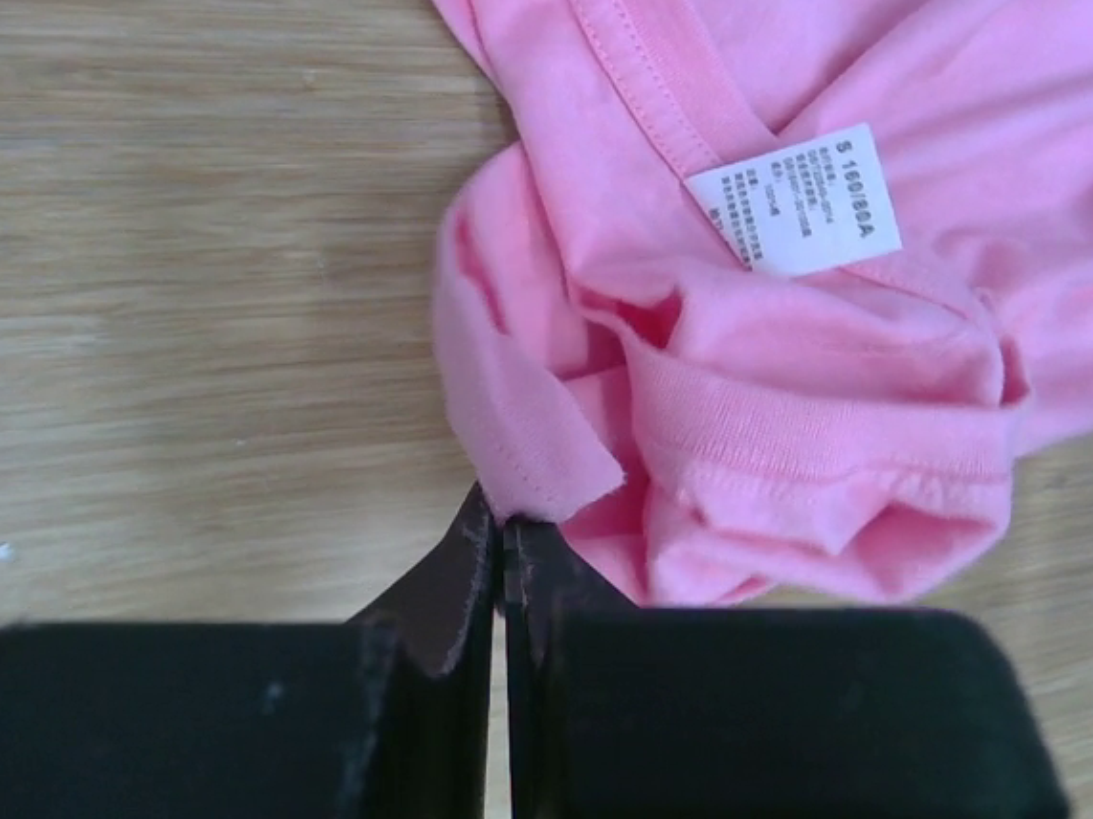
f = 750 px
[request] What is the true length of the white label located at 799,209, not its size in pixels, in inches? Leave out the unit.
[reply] 1.7
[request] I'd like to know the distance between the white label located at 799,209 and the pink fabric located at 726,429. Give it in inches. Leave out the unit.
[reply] 2.5
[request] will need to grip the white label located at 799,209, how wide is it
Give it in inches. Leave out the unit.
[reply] 1.2
